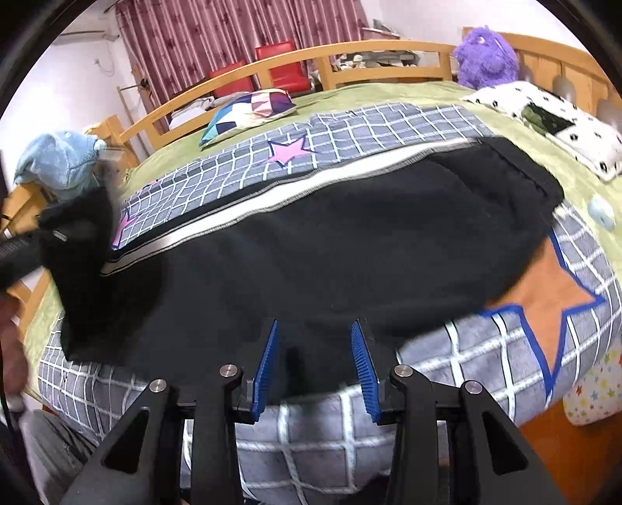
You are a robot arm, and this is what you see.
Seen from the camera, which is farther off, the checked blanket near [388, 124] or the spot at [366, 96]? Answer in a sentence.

The spot at [366, 96] lies farther out.

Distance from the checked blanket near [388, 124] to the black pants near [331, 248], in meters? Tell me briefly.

Roughly 0.377 m in a straight line.

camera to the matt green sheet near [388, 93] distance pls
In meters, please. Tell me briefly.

Close to 0.756 m.

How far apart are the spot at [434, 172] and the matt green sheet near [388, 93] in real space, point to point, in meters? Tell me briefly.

Just about 0.810 m.

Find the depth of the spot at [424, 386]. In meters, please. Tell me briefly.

0.067 m from the camera.

